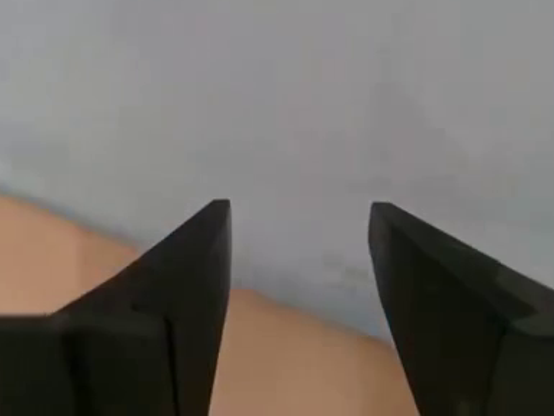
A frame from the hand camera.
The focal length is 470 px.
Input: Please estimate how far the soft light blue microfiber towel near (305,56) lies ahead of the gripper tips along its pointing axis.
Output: 0.068 m along the approach axis.
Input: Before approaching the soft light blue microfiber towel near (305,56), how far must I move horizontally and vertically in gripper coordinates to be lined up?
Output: You'd move 0.008 m to the right and 0.032 m up.
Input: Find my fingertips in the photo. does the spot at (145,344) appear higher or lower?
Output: In the photo, the spot at (145,344) appears lower than the fingertips.
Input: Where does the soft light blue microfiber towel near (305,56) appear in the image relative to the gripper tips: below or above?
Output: In the image, the soft light blue microfiber towel near (305,56) is above the gripper tips.
